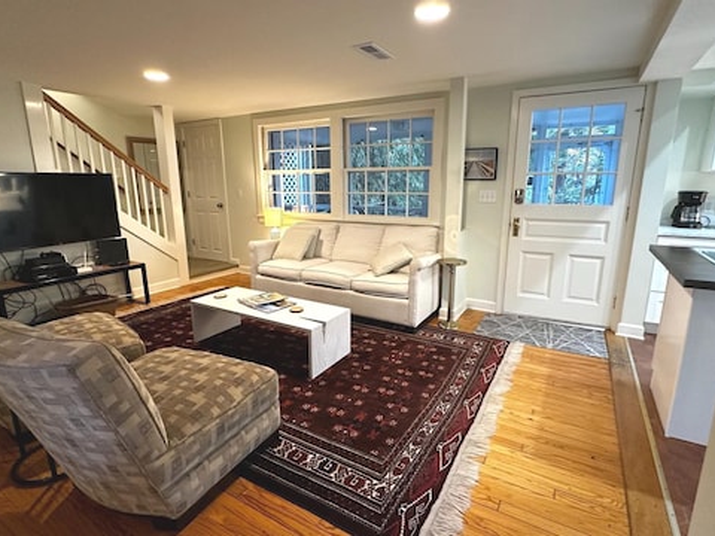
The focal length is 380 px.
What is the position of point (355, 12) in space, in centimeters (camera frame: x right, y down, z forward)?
(-1, -135, 200)

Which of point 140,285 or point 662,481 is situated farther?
point 140,285

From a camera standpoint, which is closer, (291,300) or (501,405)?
(501,405)

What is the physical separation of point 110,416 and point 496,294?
11.2ft

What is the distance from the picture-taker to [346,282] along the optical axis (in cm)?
358

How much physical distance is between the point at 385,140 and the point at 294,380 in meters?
2.80

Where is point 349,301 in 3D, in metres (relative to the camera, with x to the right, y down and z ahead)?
(-0.07, 0.32, 3.57)

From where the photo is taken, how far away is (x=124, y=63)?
2867 millimetres

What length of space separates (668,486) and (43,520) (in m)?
2.61

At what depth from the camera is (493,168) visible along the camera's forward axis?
356 cm

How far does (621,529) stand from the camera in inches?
57.1

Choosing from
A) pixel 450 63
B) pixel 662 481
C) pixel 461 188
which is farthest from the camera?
pixel 461 188

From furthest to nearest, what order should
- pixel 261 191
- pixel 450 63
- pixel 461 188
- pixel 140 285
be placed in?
1. pixel 261 191
2. pixel 140 285
3. pixel 461 188
4. pixel 450 63

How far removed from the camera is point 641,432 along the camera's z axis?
6.61 feet

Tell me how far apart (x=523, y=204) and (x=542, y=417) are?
6.76 ft

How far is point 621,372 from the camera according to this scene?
2.64 metres

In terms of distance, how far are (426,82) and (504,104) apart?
2.45 ft

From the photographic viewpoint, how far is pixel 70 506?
5.20 ft

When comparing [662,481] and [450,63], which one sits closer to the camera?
[662,481]

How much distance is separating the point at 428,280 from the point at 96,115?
522cm

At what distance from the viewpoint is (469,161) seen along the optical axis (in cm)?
366

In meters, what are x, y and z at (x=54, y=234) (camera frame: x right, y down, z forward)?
(-2.76, -0.31, 3.53)

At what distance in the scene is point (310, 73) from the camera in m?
3.14
